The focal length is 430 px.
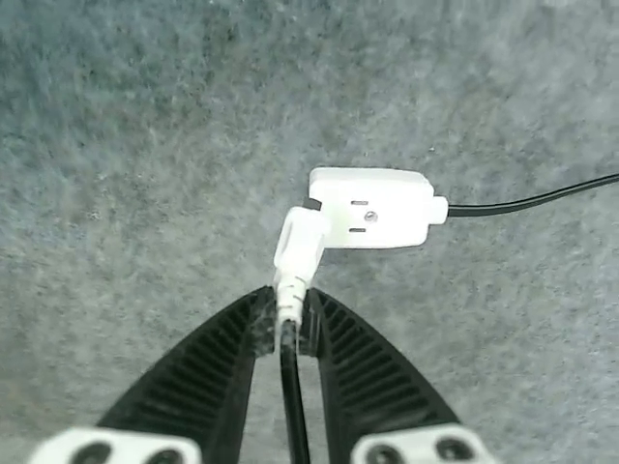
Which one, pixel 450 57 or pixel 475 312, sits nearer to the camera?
pixel 450 57

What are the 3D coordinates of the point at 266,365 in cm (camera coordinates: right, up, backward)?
(-2.8, -7.1, -23.3)

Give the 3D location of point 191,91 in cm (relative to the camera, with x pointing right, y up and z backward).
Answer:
(-5.0, 5.5, -17.0)

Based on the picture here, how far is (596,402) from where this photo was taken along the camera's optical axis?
0.820 feet

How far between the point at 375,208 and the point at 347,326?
7.0 centimetres

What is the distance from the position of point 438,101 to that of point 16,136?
17.0cm

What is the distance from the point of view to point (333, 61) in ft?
0.54

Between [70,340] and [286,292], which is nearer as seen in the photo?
[286,292]

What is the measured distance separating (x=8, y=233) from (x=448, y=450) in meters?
0.20

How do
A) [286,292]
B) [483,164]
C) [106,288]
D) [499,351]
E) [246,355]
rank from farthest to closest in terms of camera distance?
[499,351] > [106,288] > [483,164] > [286,292] > [246,355]

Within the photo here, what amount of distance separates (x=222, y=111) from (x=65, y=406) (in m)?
0.19

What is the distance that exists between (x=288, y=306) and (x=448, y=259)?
0.11m

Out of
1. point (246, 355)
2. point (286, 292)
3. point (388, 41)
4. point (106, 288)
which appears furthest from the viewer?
point (106, 288)

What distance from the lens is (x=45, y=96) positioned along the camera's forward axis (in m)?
0.17

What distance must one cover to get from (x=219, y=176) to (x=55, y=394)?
16.2cm

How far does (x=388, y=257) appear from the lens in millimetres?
204

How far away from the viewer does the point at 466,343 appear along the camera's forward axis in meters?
0.23

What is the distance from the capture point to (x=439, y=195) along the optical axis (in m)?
0.19

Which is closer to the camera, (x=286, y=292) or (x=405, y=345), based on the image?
(x=286, y=292)

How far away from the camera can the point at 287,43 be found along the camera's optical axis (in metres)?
0.16

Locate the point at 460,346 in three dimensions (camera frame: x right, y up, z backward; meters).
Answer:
(0.074, -0.060, -0.229)

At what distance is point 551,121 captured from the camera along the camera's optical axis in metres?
0.18

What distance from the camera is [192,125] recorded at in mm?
176
